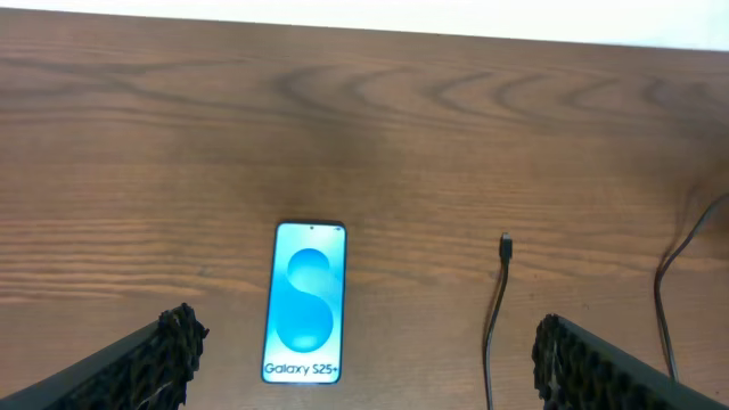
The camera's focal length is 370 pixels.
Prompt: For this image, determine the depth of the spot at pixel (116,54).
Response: 44.1 cm

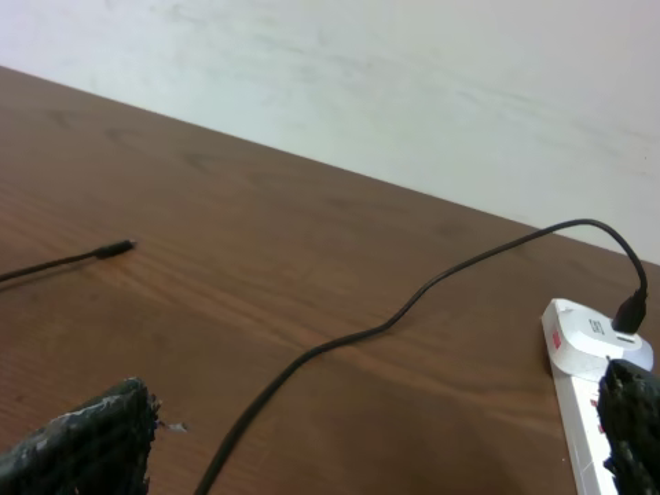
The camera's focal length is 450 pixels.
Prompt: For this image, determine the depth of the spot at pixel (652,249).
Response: 56.1 cm

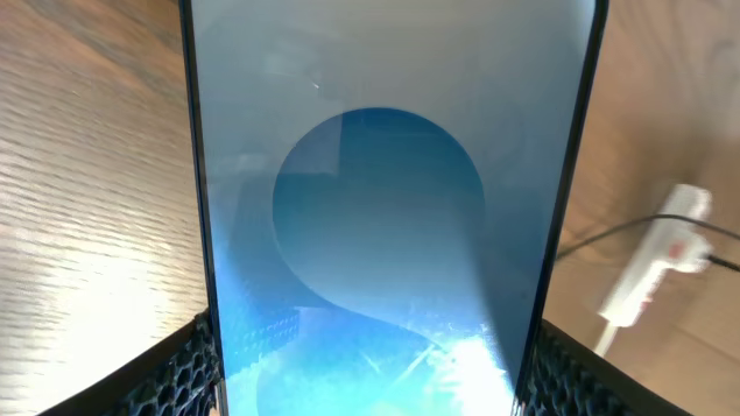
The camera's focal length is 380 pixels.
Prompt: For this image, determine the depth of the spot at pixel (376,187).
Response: 7.6 cm

